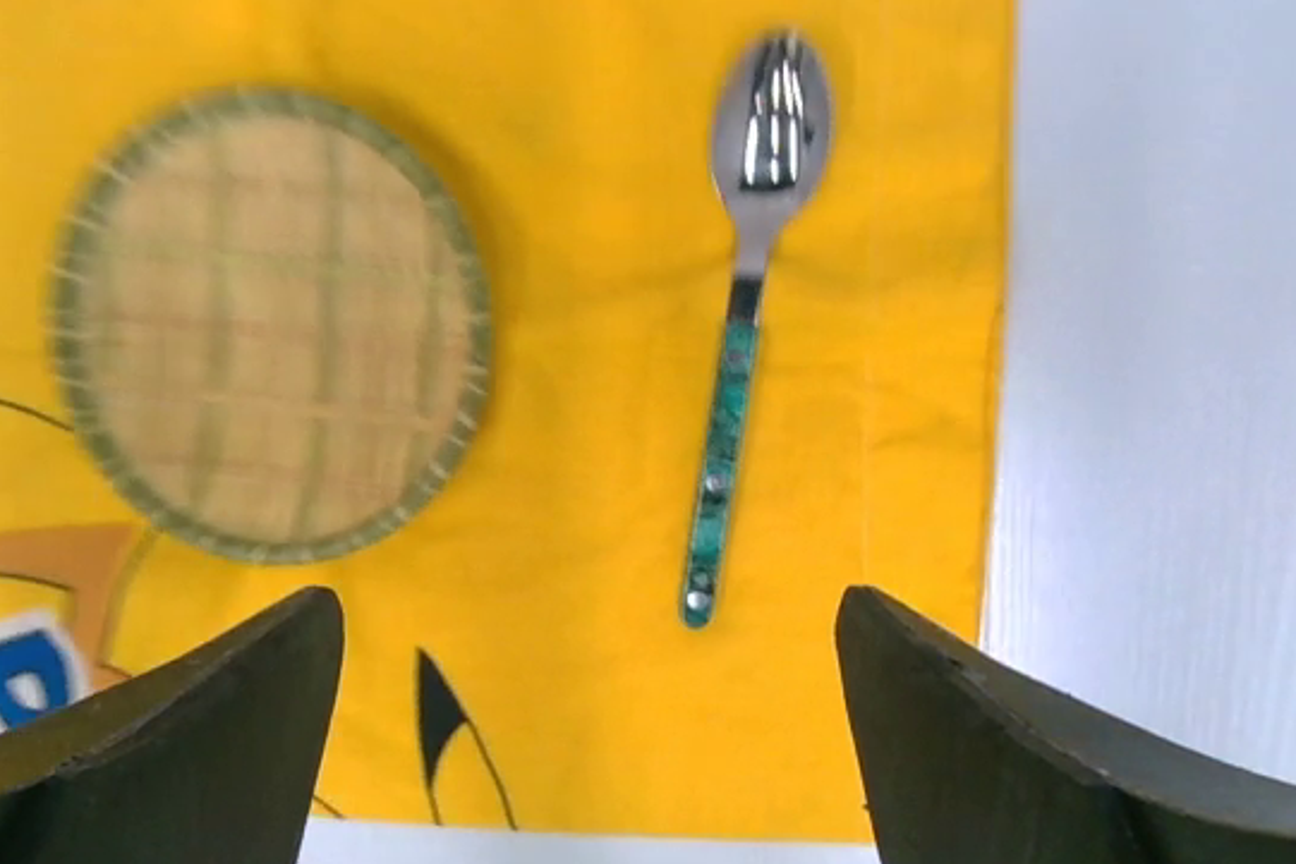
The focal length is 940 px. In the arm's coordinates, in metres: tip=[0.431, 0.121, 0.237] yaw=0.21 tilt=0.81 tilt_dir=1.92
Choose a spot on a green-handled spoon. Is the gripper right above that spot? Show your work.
Green-handled spoon: pixel (772, 111)
Where the gripper would land: (675, 488)
Error right in the image: about 0.032 m
Error up in the image: about 0.132 m
Image right, in the arm's axes = (cos(yaw), sin(yaw)) = (cos(0.21), sin(0.21)) = (0.978, 0.208)
Image up, in the arm's axes = (-sin(yaw), cos(yaw)) = (-0.208, 0.978)
Move = error right * image right + error up * image up = 0.032 * (0.978, 0.208) + 0.132 * (-0.208, 0.978) = (0.004, 0.136) m
Goal = tip + move = (0.431, 0.121) + (0.004, 0.136) = (0.435, 0.257) m
Distance to move = sqrt(0.004^2 + 0.136^2) = 0.136 m
Lined up (within 0.02 m)? 0.136 >= 0.02, so no
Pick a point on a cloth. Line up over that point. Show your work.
Cloth: pixel (549, 44)
Where the gripper would land: (675, 488)
Error right in the image: about -0.048 m
Error up in the image: about 0.164 m
Image right, in the arm's axes = (cos(yaw), sin(yaw)) = (cos(0.21), sin(0.21)) = (0.978, 0.208)
Image up, in the arm's axes = (-sin(yaw), cos(yaw)) = (-0.208, 0.978)
Move = error right * image right + error up * image up = -0.048 * (0.978, 0.208) + 0.164 * (-0.208, 0.978) = (-0.081, 0.150) m
Goal = tip + move = (0.431, 0.121) + (-0.081, 0.150) = (0.350, 0.271) m
Distance to move = sqrt((-0.081)^2 + 0.150^2) = 0.170 m
Lined up before the move (within 0.02 m)? 0.170 >= 0.02, so no
